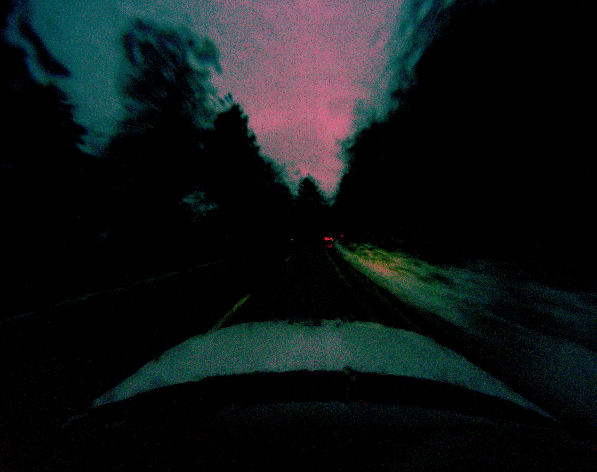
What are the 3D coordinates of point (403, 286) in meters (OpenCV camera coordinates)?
(3.18, 1.60, 7.01)

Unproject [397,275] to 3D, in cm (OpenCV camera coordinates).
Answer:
(345, 144, 812)

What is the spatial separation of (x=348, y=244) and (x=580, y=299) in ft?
68.6

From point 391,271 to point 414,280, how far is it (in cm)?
187

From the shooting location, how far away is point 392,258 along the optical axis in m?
9.78

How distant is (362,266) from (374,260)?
681mm

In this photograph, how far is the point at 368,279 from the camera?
7.39m

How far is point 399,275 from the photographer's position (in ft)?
26.3

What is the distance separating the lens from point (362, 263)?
12.5m

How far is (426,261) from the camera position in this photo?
7340mm

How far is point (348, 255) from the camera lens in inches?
686

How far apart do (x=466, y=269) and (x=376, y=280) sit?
7.73 feet

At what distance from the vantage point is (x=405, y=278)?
24.5 ft

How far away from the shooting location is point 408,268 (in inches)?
307

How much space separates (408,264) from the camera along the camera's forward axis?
817 cm

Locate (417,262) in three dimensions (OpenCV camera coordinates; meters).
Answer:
(4.02, 0.98, 7.86)
